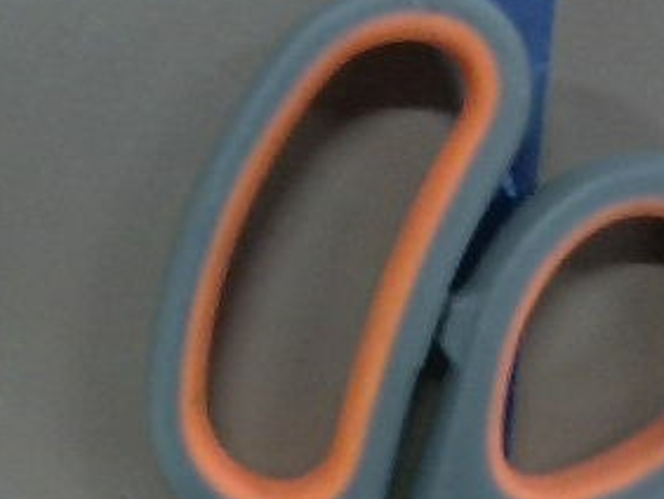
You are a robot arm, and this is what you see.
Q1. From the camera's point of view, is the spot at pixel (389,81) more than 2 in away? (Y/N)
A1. Y.

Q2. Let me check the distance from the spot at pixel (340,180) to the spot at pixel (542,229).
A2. 1.0 in.

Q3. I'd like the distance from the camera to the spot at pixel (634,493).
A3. 5.8 in.

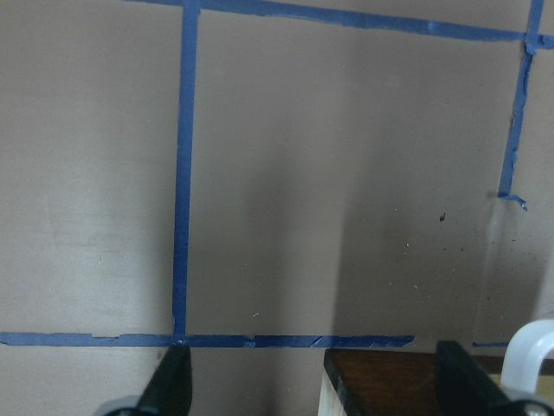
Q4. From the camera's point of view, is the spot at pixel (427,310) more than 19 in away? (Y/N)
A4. N.

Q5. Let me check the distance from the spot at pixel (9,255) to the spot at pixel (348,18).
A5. 11.2 in.

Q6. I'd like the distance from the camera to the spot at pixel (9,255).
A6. 10.8 in.

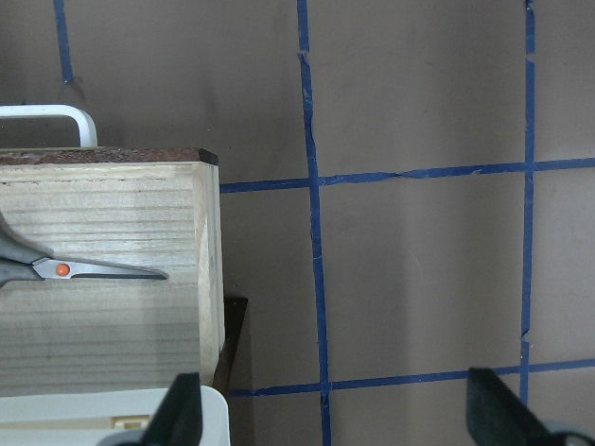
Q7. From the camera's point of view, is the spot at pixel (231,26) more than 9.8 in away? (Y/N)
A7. Y.

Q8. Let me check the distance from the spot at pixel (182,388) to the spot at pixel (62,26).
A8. 17.3 in.

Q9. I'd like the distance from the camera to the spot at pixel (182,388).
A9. 5.2 in.

